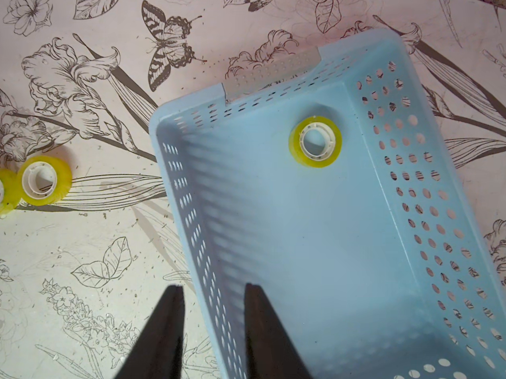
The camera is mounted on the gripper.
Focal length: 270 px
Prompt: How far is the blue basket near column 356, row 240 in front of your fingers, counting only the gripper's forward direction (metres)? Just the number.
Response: 0.150

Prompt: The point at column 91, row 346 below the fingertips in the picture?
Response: yes

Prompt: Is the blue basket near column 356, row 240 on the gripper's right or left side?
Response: right

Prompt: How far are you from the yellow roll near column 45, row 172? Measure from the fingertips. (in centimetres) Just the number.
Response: 27.0

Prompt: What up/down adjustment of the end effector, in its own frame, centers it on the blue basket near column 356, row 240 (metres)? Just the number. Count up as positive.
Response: -0.116

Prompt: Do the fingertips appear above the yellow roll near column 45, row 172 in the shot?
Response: no

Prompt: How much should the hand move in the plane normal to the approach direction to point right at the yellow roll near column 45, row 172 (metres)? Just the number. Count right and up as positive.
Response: [-0.184, -0.063]

